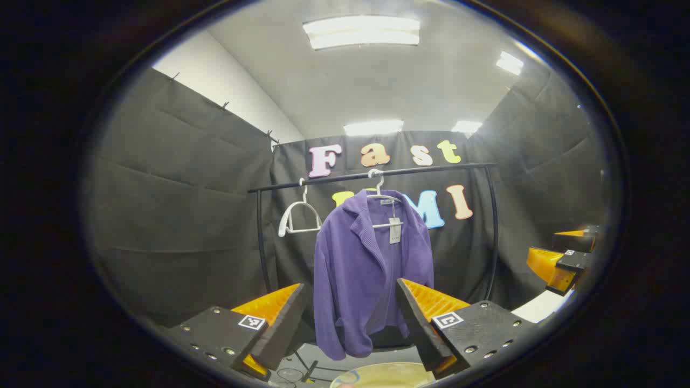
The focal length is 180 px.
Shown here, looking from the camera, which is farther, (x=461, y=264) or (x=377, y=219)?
(x=461, y=264)

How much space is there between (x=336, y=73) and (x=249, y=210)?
2.20 meters

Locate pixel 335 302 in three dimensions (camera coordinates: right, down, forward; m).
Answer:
(-0.026, 0.308, 0.361)

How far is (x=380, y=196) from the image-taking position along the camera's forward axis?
20.86 inches

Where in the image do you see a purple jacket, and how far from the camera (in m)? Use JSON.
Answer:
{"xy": [366, 269], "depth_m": 0.392}

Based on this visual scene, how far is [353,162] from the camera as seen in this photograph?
1.37 m

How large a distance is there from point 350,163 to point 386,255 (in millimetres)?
1001

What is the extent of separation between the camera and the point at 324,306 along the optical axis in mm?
333

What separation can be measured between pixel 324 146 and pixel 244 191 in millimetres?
782

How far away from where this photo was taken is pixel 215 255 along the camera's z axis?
72.0 centimetres

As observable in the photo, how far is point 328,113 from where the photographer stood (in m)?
2.68

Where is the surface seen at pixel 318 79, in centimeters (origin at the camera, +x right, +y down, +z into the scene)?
(-36.2, -182.4, 183.9)

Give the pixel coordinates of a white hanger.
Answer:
(381, 190)

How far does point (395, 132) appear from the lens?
1.43 m

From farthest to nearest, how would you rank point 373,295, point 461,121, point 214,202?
point 461,121
point 214,202
point 373,295

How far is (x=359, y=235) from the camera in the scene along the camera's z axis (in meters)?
0.40

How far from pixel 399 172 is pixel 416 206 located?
0.67 m

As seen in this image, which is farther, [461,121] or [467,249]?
[461,121]

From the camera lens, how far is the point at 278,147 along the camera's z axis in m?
1.50
